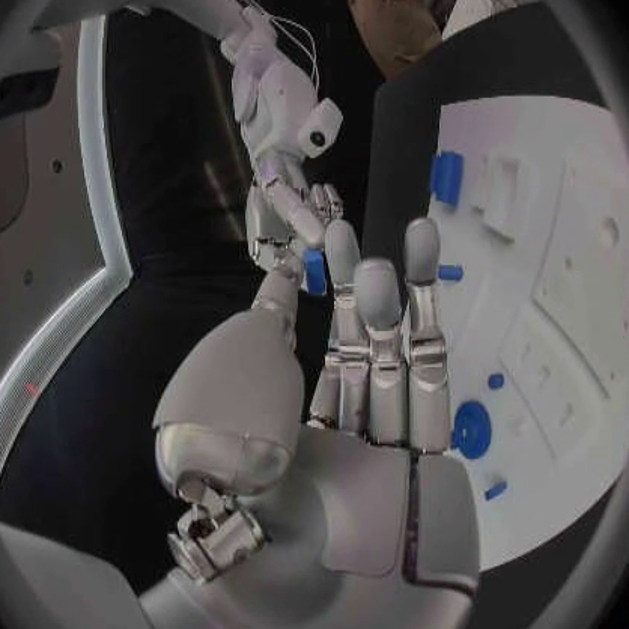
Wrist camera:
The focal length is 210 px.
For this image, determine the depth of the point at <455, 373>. 23.9cm.
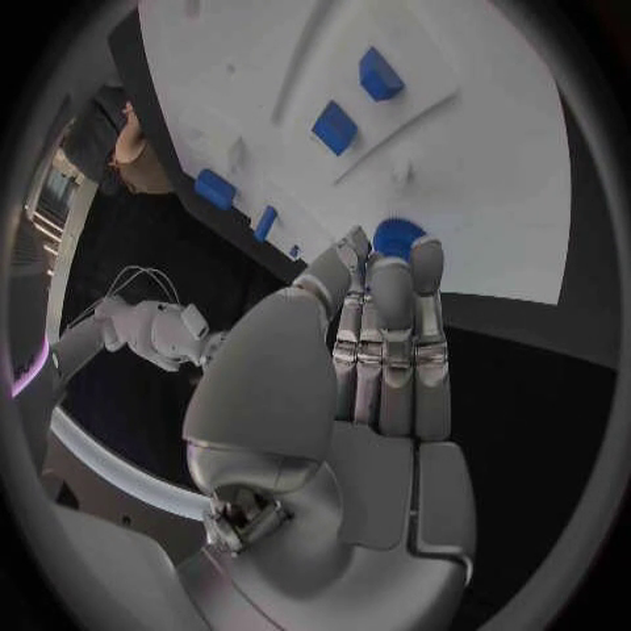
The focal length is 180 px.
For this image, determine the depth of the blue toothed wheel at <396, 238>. 13.8cm.
